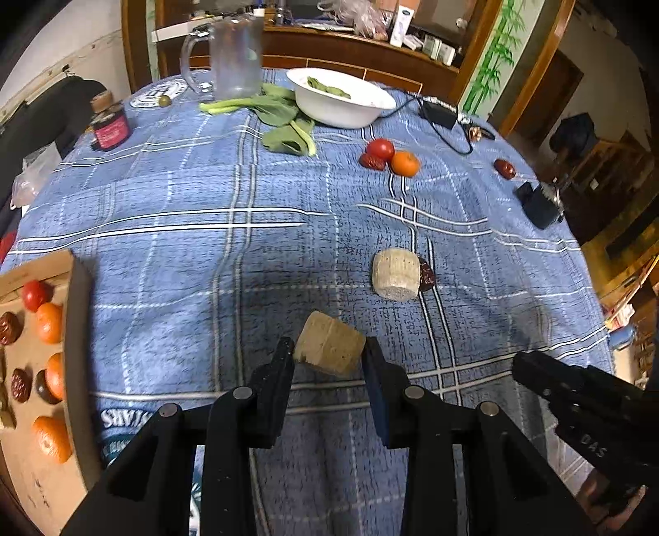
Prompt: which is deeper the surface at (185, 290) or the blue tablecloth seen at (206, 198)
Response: The blue tablecloth seen at (206, 198)

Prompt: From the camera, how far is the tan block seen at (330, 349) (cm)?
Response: About 10.3 centimeters

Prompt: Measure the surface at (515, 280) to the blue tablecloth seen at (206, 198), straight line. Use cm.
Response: About 32.4 centimeters

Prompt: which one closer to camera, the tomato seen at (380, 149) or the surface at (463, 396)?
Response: The surface at (463, 396)

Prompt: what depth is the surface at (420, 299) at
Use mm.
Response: About 193 millimeters

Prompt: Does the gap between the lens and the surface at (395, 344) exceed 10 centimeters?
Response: Yep

